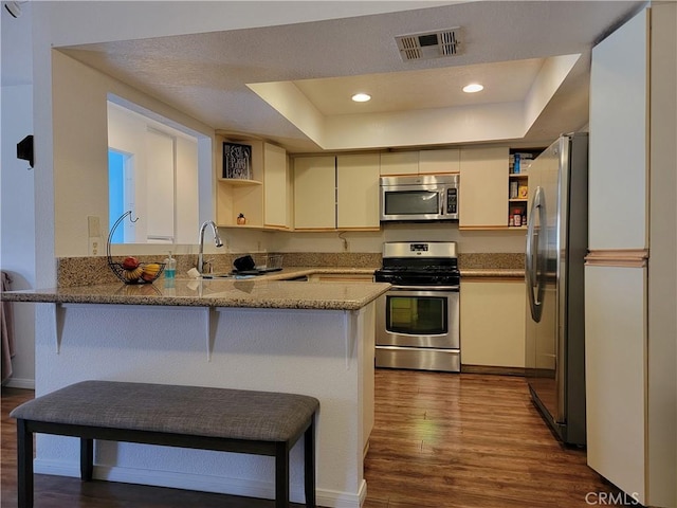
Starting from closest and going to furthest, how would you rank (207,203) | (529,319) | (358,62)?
(358,62) → (529,319) → (207,203)

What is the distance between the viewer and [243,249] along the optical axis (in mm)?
4137

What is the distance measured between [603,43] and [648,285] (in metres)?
1.08

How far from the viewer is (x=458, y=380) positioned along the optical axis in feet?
11.9

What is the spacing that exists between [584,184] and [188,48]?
2.08m

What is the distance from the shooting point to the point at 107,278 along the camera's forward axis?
93.4 inches

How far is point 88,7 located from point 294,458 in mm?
2277

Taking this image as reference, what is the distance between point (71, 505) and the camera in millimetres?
1823

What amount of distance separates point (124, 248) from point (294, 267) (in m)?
2.25

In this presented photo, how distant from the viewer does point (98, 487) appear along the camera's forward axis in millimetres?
1966

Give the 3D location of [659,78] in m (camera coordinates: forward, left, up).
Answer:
(1.64, -1.22, 0.67)

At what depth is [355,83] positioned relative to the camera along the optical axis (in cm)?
325

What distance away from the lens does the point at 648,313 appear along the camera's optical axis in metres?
1.66

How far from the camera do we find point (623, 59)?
5.83ft

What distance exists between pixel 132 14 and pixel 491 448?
2823 mm

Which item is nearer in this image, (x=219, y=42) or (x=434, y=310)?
(x=219, y=42)

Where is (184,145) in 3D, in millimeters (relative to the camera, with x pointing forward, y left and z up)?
(5551, 1982, 1396)

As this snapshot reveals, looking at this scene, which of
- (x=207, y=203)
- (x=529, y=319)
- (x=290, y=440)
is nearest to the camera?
(x=290, y=440)

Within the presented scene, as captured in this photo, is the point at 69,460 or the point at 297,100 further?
the point at 297,100

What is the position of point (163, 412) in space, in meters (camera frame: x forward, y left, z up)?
(1.58, 0.64, -0.58)

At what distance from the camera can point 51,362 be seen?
6.82 feet

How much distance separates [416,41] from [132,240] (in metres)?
3.90

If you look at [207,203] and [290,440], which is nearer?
[290,440]
